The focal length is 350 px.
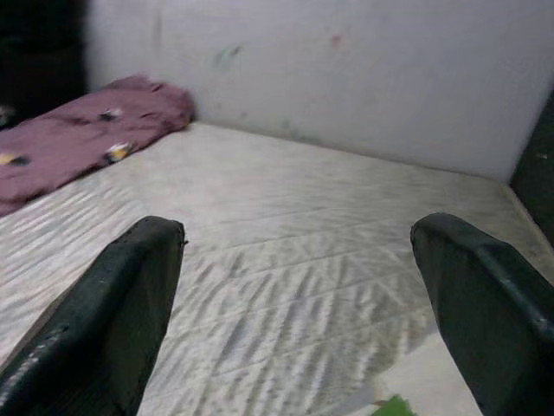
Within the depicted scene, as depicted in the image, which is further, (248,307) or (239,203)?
(239,203)

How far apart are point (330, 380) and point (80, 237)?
57.9 centimetres

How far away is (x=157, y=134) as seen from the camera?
127.1cm

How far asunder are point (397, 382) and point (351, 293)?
301 millimetres

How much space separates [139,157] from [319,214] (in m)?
0.615

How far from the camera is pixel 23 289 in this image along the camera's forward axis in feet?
2.015

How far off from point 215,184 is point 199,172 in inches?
3.61

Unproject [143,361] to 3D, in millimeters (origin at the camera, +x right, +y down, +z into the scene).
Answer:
(-28, 33, 74)

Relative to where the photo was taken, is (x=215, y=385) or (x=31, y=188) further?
(x=31, y=188)

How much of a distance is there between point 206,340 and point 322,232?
1.294 feet

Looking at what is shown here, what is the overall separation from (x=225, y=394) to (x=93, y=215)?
0.552 meters

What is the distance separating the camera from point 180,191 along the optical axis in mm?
954

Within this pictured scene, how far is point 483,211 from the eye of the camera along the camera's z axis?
1007 mm

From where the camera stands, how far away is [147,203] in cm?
89.3

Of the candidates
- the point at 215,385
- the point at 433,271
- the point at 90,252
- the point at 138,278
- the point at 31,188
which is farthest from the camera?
the point at 31,188

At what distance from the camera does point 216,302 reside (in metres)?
0.621

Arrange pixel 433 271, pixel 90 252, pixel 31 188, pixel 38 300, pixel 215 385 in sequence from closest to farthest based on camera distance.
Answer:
pixel 433 271 < pixel 215 385 < pixel 38 300 < pixel 90 252 < pixel 31 188

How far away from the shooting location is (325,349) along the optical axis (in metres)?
0.559

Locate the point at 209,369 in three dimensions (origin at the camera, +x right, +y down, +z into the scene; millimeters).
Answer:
(-96, 239, 509)

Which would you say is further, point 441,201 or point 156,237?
point 441,201

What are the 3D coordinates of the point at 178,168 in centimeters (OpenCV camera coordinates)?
(-29.9, -10.7, 108.2)

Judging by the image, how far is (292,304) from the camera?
25.06 inches

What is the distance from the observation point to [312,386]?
1.654 ft
